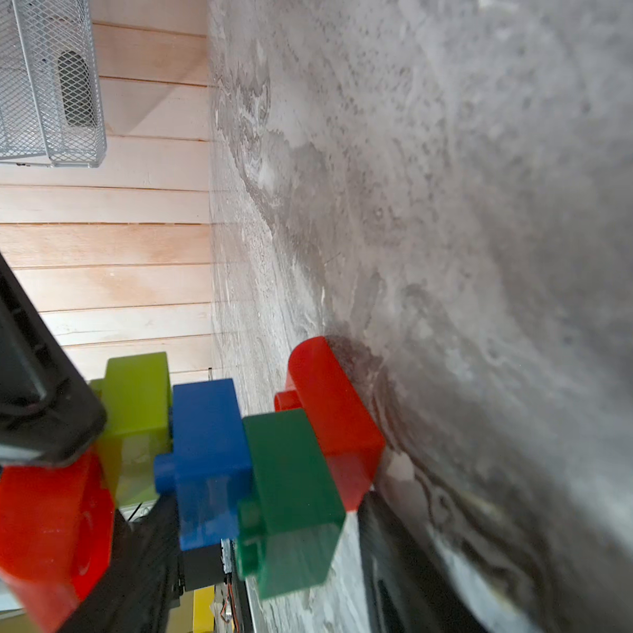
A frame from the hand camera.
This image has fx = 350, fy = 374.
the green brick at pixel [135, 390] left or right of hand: left
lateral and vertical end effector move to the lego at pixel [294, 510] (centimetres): right: 0.4, up: 1.3
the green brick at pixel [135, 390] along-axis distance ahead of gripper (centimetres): 2.5
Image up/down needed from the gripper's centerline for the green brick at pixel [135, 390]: up
